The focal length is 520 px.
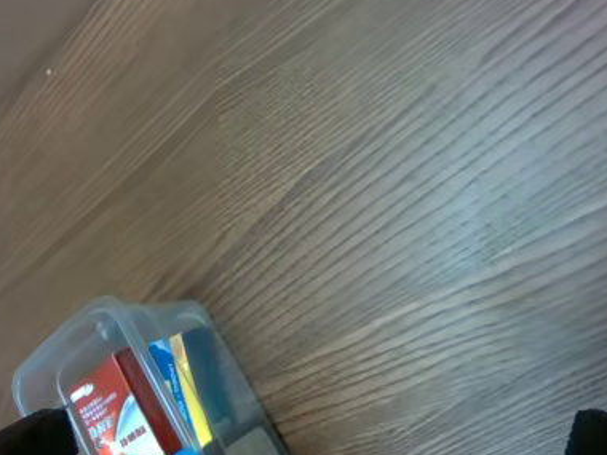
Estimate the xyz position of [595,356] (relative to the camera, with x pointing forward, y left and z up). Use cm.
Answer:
(30.6, -17.7, -7.8)

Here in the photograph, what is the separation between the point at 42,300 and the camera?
20.49 inches

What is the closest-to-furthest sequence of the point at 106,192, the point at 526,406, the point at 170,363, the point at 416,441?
the point at 526,406 < the point at 416,441 < the point at 170,363 < the point at 106,192

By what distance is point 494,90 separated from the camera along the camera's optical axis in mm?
332

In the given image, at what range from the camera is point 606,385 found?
303 millimetres

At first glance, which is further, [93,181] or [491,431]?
[93,181]

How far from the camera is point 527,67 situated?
1.059 ft

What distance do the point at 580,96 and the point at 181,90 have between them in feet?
0.992

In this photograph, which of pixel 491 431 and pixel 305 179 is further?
pixel 305 179

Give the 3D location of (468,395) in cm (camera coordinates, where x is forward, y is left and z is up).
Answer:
(33.8, -11.0, -11.2)

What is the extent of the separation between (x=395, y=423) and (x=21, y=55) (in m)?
0.496

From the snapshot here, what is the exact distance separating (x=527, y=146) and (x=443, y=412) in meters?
0.184

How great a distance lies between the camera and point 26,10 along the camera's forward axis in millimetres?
527

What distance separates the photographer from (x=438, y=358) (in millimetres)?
347

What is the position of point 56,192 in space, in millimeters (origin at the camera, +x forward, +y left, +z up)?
(510, 240, 34)

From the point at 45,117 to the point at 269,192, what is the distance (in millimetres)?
266

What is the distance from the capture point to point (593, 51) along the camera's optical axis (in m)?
0.307

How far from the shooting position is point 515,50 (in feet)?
1.070

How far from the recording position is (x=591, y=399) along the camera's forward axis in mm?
306

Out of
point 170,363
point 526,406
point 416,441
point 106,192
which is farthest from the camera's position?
point 106,192

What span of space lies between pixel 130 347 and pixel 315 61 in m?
0.256

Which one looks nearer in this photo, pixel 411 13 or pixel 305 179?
pixel 411 13

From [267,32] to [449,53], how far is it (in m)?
0.143
